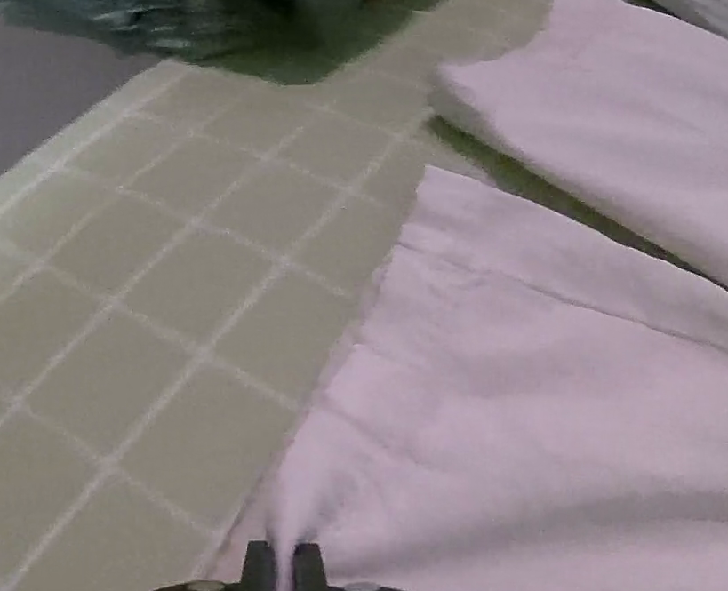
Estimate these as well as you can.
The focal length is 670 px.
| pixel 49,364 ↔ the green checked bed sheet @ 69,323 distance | 0.7 in |
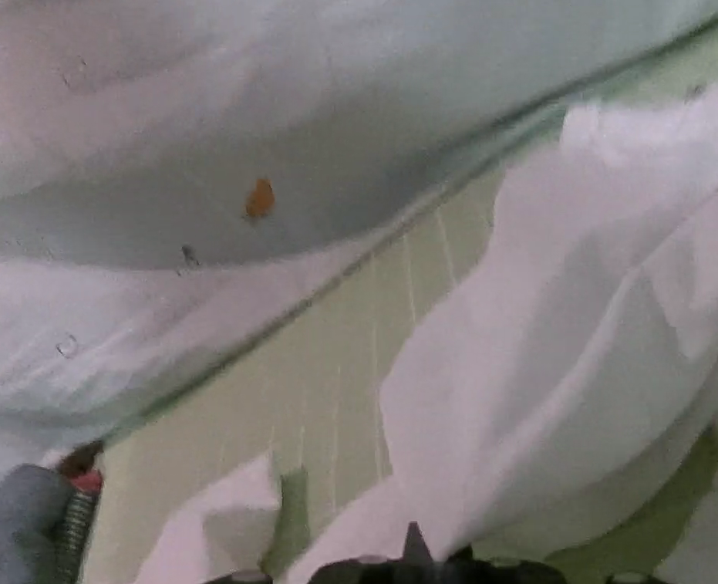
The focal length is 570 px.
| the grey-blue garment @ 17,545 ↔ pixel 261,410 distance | 17.2 in |
